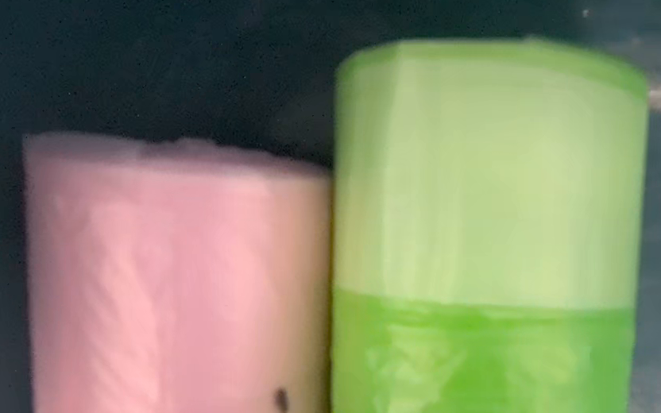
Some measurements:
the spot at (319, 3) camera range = 9.5 cm.
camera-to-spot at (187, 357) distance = 7.1 cm.
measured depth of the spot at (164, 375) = 7.1 cm.
